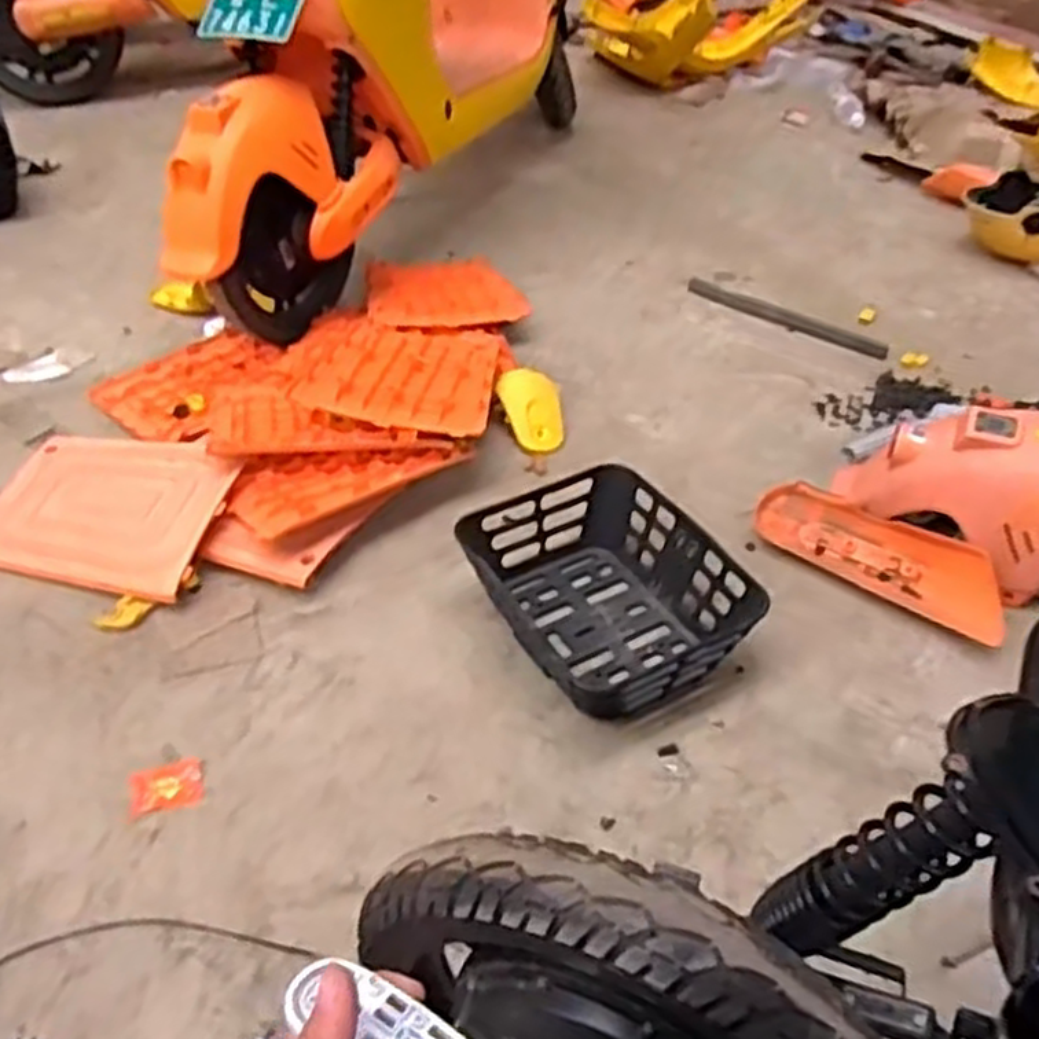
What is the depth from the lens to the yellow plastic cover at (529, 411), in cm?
151.0
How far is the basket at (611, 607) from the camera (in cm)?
119.5
